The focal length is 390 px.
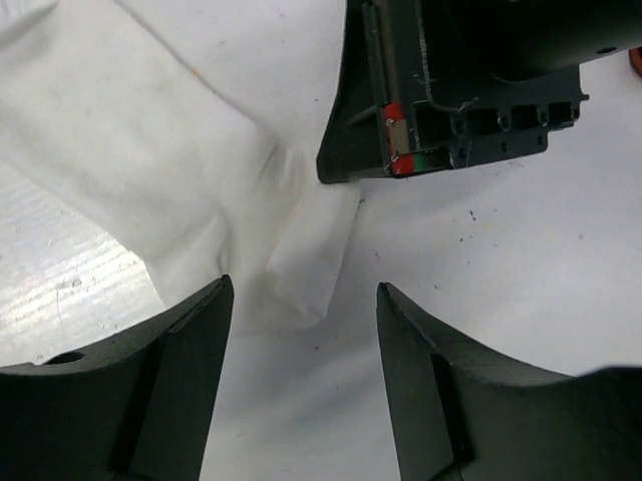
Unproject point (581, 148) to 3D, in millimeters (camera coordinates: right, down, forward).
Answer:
(164, -59, 244)

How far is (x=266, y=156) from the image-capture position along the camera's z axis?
0.204m

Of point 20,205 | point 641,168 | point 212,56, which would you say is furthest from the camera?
point 641,168

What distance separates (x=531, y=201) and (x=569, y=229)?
0.031 metres

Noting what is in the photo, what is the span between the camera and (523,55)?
0.096 m

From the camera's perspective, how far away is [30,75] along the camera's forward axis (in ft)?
0.600

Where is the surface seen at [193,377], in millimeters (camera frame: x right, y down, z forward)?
(-34, 36, 105)

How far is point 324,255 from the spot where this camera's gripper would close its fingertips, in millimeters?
59

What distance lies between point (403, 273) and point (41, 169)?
0.612 ft

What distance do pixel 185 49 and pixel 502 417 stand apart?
213 millimetres

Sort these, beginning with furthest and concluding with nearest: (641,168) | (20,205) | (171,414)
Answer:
1. (641,168)
2. (20,205)
3. (171,414)

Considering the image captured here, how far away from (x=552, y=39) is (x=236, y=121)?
5.87 inches

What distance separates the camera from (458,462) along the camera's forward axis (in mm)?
68

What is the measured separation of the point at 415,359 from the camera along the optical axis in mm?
90

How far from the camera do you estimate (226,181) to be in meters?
0.199

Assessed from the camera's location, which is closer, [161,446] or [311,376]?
[161,446]

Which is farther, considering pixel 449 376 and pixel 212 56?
pixel 212 56

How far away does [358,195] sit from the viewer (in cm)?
21.2

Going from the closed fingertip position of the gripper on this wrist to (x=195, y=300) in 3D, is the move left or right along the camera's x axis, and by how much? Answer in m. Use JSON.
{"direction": "left", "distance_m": 0.032}

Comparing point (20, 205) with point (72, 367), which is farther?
point (20, 205)

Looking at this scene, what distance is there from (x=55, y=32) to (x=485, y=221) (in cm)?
24.3

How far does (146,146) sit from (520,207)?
0.210 m

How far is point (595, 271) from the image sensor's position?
0.241 meters

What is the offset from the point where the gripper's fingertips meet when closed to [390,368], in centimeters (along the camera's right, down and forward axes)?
(2.8, 2.1, -3.0)

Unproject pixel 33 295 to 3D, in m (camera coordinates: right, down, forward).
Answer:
(-0.131, 0.024, 0.178)

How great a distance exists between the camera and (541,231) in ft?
0.770

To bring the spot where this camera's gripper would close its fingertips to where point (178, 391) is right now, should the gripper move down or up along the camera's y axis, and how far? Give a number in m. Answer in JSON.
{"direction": "down", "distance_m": 0.018}
